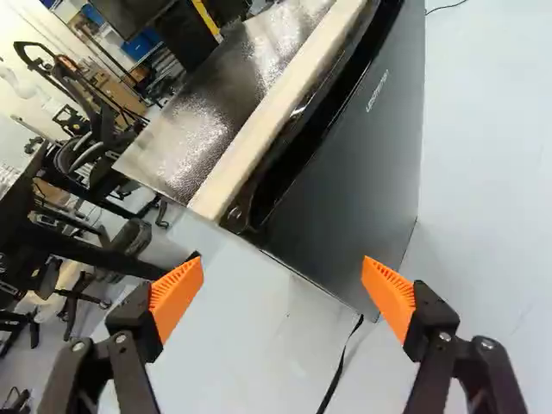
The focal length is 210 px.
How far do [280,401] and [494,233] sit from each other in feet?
3.241

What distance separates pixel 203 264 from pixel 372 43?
132.1 cm

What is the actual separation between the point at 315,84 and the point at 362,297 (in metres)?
0.448

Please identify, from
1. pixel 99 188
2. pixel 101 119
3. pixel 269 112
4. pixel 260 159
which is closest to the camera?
pixel 260 159

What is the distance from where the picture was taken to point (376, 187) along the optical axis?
0.337 metres

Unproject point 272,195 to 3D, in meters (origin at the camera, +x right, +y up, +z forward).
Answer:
(-0.010, 0.017, 0.170)

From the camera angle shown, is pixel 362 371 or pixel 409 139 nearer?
pixel 409 139

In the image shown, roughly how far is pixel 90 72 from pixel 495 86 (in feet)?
16.565

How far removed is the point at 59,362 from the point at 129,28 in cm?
420.3

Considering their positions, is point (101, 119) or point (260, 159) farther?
point (101, 119)

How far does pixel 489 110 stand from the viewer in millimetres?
941

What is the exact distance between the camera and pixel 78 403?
7.9 centimetres

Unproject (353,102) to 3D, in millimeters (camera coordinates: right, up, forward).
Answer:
(70, 116, 209)

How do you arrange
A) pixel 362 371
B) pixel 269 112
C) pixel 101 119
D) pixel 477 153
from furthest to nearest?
1. pixel 101 119
2. pixel 477 153
3. pixel 362 371
4. pixel 269 112

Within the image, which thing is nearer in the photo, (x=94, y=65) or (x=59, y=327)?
(x=59, y=327)

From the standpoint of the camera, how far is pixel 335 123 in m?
0.195

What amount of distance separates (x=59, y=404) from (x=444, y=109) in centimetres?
148.7

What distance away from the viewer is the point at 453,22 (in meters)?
1.366

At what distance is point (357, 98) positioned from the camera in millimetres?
213

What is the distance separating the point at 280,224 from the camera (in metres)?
0.176

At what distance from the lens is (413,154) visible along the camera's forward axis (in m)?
0.482

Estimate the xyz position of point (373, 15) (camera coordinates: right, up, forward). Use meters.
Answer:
(0.104, 0.237, 0.237)

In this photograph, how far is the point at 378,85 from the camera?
9.52 inches
